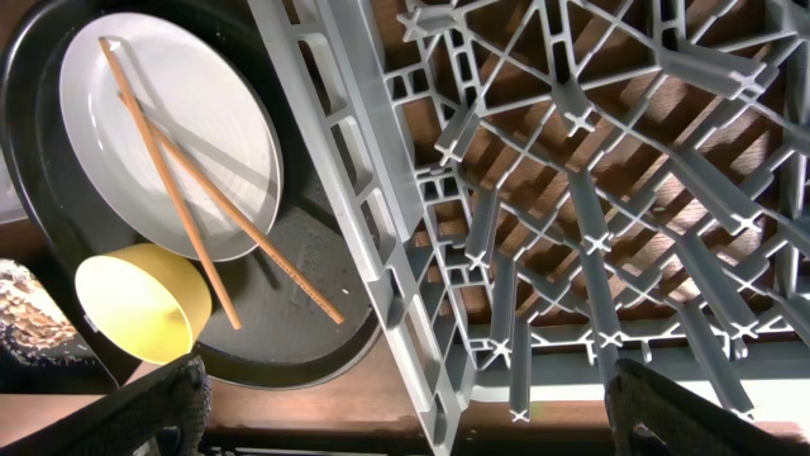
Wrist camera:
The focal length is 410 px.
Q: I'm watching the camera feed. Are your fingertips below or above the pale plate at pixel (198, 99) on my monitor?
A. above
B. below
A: B
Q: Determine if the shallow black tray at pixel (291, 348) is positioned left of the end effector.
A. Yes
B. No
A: A
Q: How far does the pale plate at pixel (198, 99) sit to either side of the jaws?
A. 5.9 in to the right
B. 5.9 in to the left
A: B
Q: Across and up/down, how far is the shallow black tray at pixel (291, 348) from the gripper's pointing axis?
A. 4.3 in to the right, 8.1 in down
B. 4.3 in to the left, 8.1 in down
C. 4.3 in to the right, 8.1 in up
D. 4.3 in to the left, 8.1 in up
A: B
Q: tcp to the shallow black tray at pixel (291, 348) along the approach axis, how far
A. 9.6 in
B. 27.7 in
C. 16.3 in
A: A
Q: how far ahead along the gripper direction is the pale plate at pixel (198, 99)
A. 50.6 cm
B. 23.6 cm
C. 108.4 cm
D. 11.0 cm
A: B
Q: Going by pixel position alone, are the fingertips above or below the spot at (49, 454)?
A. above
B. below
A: A
